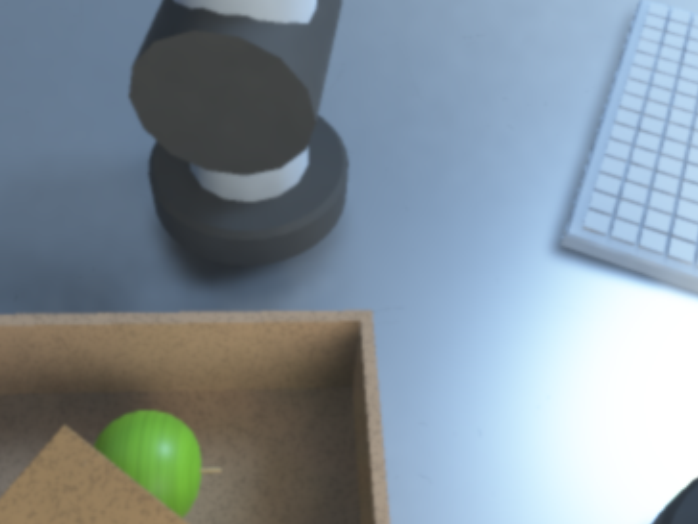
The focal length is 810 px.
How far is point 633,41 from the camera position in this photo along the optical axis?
0.677m

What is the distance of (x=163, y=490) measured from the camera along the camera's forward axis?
385mm

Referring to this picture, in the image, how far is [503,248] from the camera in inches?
21.75

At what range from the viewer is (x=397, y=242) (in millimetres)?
550
